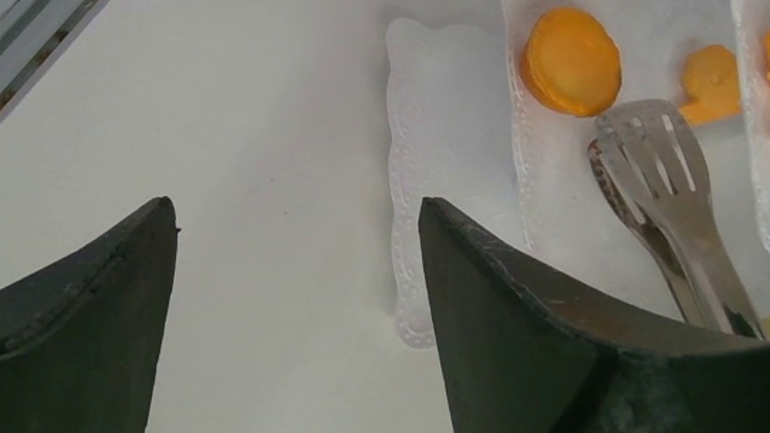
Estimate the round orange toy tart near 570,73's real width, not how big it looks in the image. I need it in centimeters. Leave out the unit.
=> 5.6
